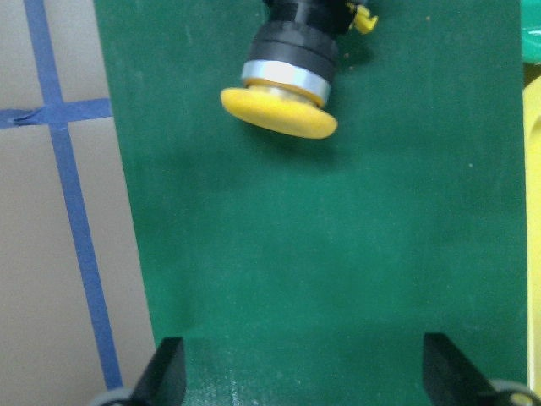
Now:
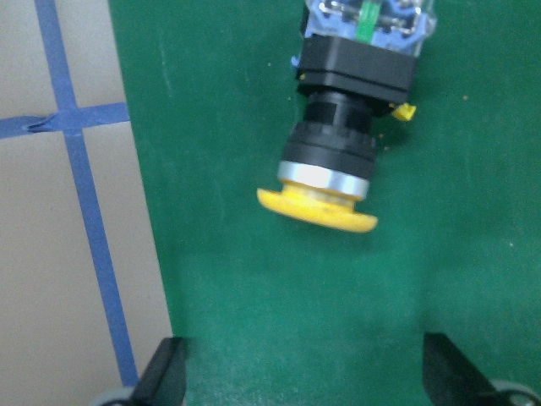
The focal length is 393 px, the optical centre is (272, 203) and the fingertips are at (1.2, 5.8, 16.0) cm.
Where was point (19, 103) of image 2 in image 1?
[6, 96]
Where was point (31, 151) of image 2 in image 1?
[17, 144]
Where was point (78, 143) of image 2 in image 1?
[63, 137]
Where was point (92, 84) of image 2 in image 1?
[78, 79]
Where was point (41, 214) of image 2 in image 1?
[26, 207]
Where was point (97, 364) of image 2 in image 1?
[83, 371]
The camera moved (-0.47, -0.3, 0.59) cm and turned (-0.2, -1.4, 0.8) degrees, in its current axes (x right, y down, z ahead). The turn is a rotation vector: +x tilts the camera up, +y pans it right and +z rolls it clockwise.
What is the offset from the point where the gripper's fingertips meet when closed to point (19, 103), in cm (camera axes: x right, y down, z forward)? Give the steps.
Match in image 1: (6, 96)
Lens distortion: small
Without the rotation = (6, 96) rotated by (0.2, 1.4, -0.8) degrees = (18, 100)
Shift in y = 100 - 103 = -3 px, too small to triangulate
Estimated depth: about 20.4 cm
Right of the camera = (x - centre x) * depth / focal length = (19 - 272) * 20.4 / 393 = -13.1 cm
Down from the camera = (y - centre y) * depth / focal length = (103 - 203) * 20.4 / 393 = -5.2 cm
From the fingertips = (right, down, depth) - fingertips = (-13.1, -5.2, 20.4) - (1.2, 5.8, 16.0) = (-14.3, -11.0, 4.4) cm
Between the fingers? no
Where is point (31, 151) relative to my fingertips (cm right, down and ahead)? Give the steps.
Match in image 1: (17, 144)
Lens distortion: small
Without the rotation = (17, 144) rotated by (0.2, 1.4, -0.8) degrees = (30, 147)
Shift in y = 147 - 151 = -4 px, too small to triangulate
Estimated depth: about 20.8 cm
Right of the camera = (x - centre x) * depth / focal length = (31 - 272) * 20.8 / 393 = -12.8 cm
Down from the camera = (y - centre y) * depth / focal length = (151 - 203) * 20.8 / 393 = -2.8 cm
From the fingertips = (right, down, depth) - fingertips = (-12.8, -2.8, 20.8) - (1.2, 5.8, 16.0) = (-14.0, -8.6, 4.8) cm
Between the fingers? no
